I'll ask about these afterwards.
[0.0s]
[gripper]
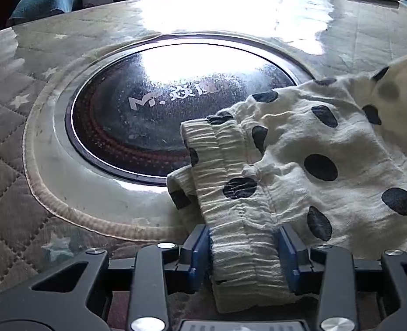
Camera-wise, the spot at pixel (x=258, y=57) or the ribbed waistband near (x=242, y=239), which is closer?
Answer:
ribbed waistband near (x=242, y=239)
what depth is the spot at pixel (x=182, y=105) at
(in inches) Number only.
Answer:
11
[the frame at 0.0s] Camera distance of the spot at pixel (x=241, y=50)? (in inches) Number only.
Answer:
14
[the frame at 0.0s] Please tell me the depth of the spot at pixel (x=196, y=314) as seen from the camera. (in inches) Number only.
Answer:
6
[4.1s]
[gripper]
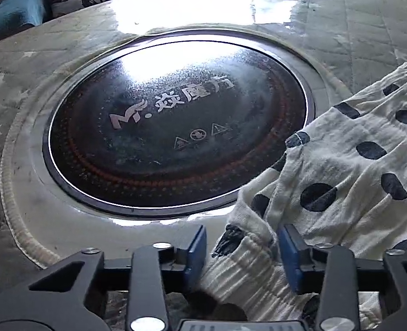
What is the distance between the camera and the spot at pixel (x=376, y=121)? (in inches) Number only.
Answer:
8
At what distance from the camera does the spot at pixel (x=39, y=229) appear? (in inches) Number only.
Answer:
7
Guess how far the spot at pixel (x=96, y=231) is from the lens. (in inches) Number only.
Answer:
7
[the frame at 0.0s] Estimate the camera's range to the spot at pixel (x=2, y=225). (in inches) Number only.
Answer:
7
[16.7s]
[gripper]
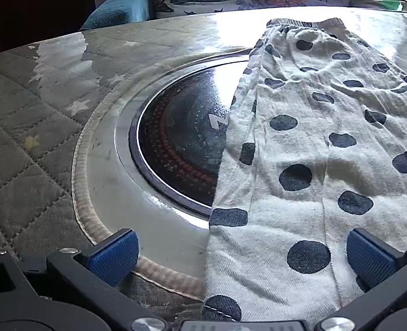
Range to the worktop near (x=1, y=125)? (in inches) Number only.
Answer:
10
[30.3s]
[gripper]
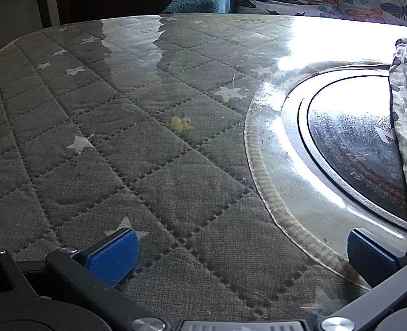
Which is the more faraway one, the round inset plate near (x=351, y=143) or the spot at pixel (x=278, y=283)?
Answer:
round inset plate near (x=351, y=143)
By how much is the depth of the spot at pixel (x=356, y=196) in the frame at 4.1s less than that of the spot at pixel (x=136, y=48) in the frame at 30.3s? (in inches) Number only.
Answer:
8
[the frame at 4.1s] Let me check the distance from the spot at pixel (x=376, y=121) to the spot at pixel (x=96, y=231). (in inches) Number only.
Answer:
7
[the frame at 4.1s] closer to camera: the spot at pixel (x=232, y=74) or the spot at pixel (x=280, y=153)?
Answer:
spot at pixel (x=280, y=153)
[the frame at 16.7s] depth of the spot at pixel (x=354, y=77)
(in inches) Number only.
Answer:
11
